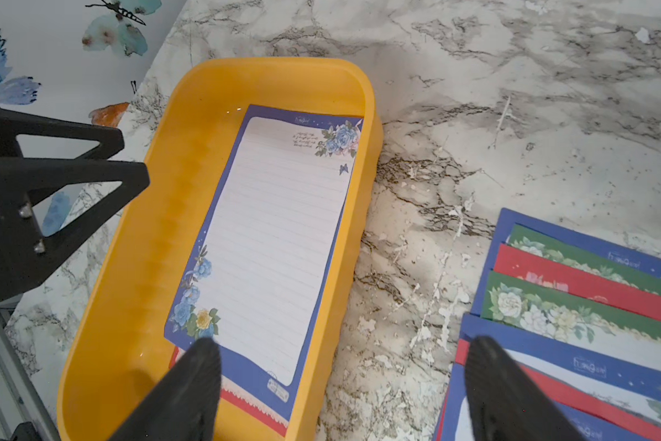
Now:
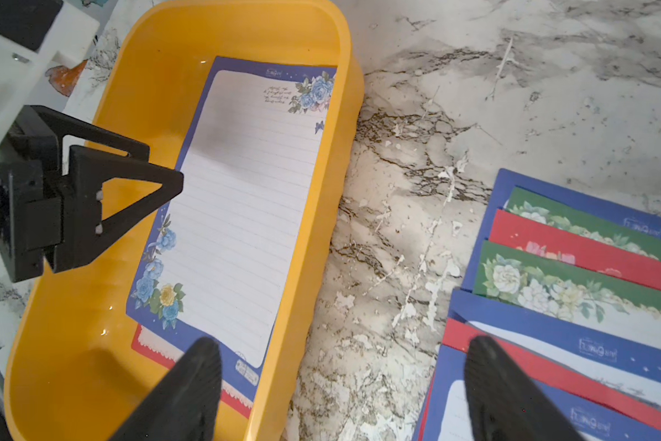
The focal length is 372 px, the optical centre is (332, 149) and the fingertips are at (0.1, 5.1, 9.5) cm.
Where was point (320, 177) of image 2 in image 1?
[350, 213]
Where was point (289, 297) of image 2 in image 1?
[321, 322]
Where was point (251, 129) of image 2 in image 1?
[281, 170]
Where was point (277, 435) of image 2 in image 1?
out of view
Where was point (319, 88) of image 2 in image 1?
[343, 135]
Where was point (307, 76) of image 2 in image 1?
[332, 124]
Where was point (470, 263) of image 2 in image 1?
[477, 290]
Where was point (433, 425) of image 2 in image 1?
[448, 436]
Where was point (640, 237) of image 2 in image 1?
[622, 268]
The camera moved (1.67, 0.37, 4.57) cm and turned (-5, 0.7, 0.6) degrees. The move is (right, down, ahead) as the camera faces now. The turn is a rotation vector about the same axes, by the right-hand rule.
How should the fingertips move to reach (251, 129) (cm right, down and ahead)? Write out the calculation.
Match in image 1: (281, 170)
Lens distortion: small
Without the rotation = (281, 170) rotated by (5, -0.7, -0.6) degrees = (276, 138)
Shift in x = 276 - 251 = 25 px
Pixels from centre = 276 - 332 = -56 px
Depth = (focal length · move right - pixels from centre · move ahead) / shift = (372 · 1.67 - (-56) · 4.57) / 25 = (621.24 - (-255.92)) / 25 = 877.16 / 25 = 35.1 cm
Right of the camera ≈ -7.6 cm
Down from the camera ≈ -1.7 cm
From the fingertips = (right, down, depth) - fingertips = (-7.6, -1.7, 35.1) - (0.1, 5.1, 9.5) = (-7.7, -6.8, 25.6) cm
Between the fingers? no
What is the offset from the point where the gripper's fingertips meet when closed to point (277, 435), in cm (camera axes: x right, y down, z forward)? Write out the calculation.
Match in image 1: out of view, so can't triangulate
Depth by eye ≈ 24.1 cm
Right of the camera ≈ -3.6 cm
Down from the camera ≈ 17.3 cm
From the fingertips = (right, down, depth) - fingertips = (-3.6, 17.3, 24.1) - (0.1, 5.1, 9.5) = (-3.7, 12.2, 14.6) cm
Between the fingers? no
